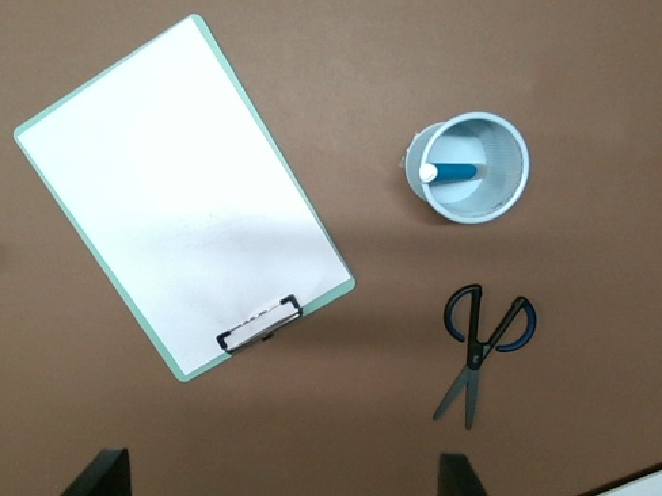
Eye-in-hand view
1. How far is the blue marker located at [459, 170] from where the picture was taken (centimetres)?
47.1 cm.
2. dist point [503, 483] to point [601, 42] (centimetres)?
47.6 cm.
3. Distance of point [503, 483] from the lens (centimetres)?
58.8 cm.
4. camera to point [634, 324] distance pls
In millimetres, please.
558 mm.
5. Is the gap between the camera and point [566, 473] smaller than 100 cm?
Yes.
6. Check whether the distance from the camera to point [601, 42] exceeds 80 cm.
No.
